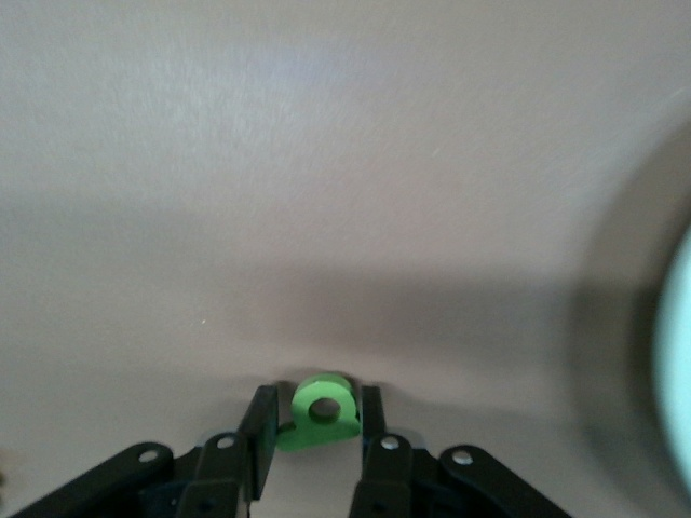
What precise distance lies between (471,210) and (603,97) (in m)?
0.062

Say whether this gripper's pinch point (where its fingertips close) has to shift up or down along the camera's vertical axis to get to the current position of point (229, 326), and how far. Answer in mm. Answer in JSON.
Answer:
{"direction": "up", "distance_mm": 34}

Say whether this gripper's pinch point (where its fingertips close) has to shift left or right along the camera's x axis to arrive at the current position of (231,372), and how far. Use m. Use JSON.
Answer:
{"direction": "left", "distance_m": 0.036}

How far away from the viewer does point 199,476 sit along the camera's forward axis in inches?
3.85

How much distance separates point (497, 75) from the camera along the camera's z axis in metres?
0.150

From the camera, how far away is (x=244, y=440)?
0.383ft

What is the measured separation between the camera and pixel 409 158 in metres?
0.155

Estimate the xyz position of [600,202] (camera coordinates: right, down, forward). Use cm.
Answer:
(9.4, -2.2, 15.4)

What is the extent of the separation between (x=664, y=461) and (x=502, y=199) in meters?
0.123

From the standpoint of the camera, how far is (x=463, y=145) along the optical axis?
0.505 ft

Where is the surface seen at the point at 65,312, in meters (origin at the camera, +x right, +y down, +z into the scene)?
(-0.114, 0.021, 0.166)

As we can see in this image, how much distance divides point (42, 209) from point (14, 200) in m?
0.011

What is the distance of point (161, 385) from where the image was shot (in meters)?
0.169

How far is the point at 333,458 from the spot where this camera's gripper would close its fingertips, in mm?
23

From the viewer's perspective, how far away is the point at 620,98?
0.150m

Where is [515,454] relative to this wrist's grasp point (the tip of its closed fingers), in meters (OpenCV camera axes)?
(0.079, 0.019, 0.004)

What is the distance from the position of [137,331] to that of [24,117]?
0.302 ft

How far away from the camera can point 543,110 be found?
0.152 m

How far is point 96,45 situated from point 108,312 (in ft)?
0.332

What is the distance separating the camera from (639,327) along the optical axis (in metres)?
0.159

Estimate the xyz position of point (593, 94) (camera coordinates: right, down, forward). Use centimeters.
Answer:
(8.9, -6.0, 15.0)

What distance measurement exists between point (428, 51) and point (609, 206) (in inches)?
3.48
